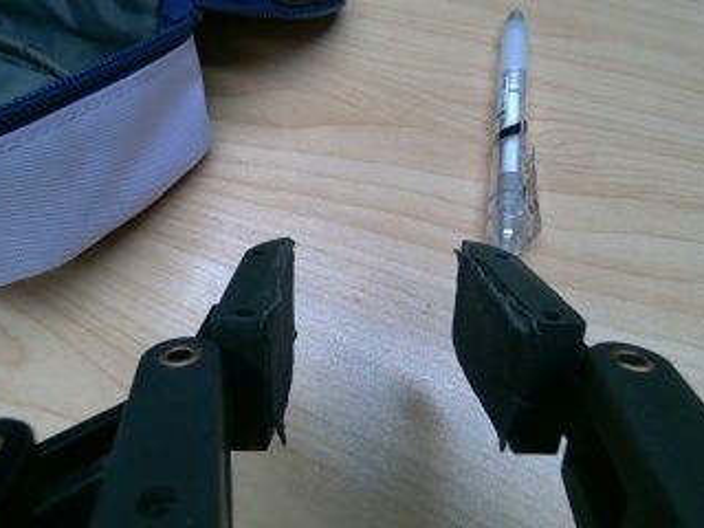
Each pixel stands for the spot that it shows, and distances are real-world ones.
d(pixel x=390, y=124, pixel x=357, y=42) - 56 millimeters.
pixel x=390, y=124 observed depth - 181 millimeters.
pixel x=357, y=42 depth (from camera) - 212 millimeters.
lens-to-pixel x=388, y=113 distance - 185 millimeters.
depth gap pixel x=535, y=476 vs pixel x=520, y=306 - 36 millimeters.
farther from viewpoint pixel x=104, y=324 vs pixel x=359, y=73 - Pixel x=359, y=73.
